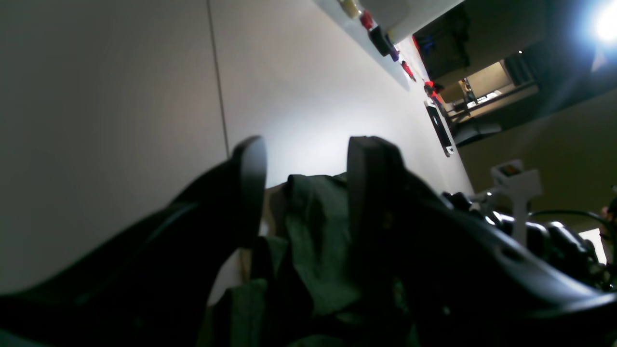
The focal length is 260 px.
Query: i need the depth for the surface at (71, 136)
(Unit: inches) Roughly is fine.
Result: About 5 inches.
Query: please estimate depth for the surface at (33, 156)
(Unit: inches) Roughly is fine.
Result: About 5 inches from the camera.
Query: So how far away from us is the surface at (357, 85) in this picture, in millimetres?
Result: It's roughly 480 millimetres from the lens.
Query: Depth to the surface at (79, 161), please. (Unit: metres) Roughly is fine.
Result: Close to 0.13 metres.
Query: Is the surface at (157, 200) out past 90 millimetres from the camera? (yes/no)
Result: yes
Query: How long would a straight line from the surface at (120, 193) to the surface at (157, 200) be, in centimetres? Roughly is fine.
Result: 2 centimetres
